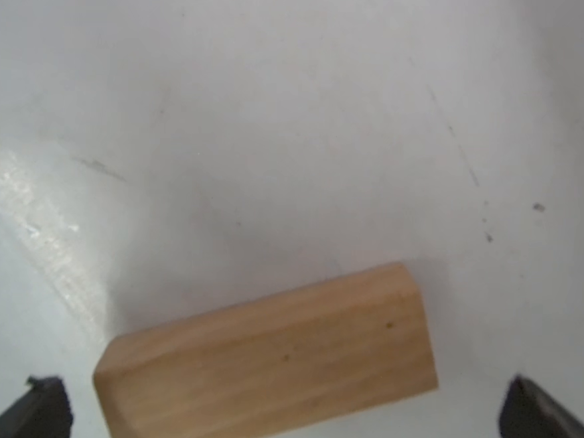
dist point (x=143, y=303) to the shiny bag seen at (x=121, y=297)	shiny bag not found
